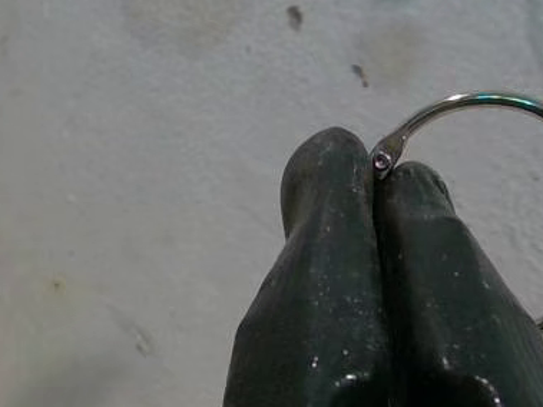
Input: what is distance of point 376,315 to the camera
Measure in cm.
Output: Looks like 6.4 centimetres.
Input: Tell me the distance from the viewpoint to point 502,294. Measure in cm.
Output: Roughly 6.5 centimetres.
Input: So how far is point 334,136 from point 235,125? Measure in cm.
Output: It comes to 13.5 centimetres.
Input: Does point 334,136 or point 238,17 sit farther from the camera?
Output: The farther one is point 238,17.
